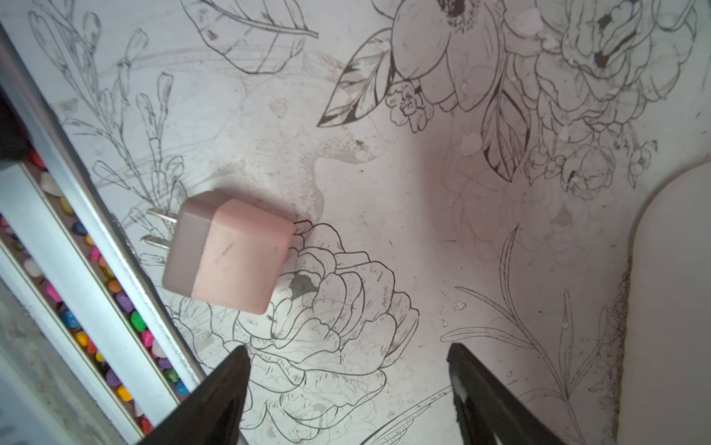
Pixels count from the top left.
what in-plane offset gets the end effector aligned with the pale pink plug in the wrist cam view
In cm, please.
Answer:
left by 5.2, up by 3.2
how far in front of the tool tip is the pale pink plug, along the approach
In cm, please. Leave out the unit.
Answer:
2.5
